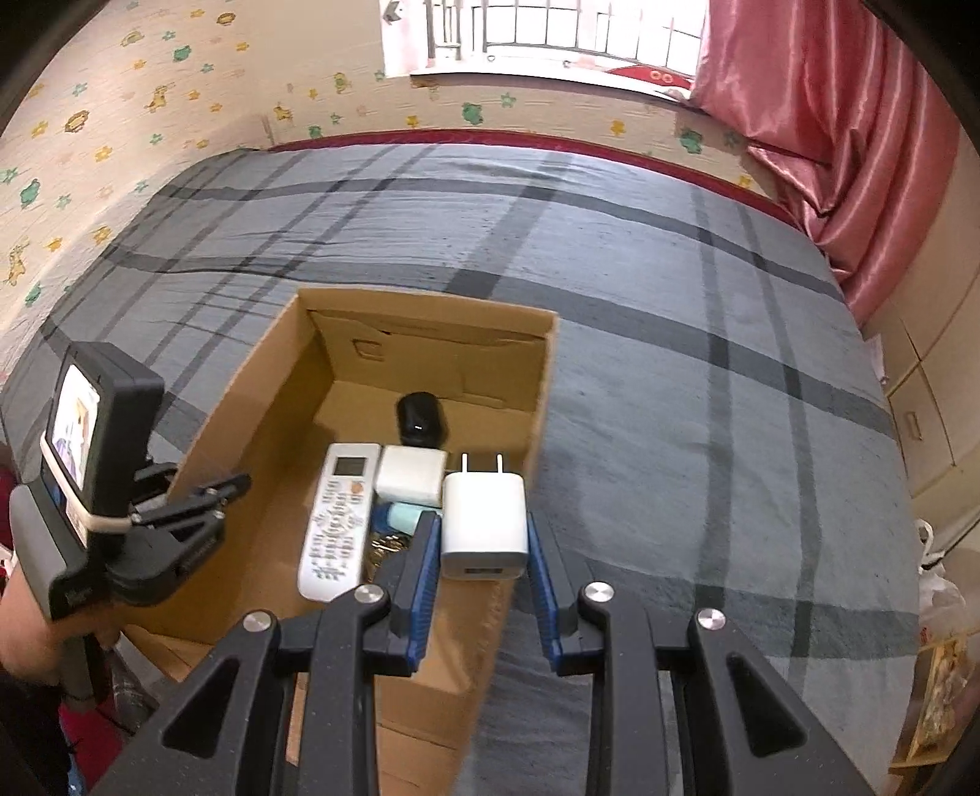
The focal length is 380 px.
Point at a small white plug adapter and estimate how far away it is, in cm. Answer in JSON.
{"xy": [484, 509], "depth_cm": 11.6}
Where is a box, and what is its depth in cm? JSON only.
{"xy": [328, 371], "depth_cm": 34.9}
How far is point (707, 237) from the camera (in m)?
0.52
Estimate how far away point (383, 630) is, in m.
0.07
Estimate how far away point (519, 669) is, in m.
0.22
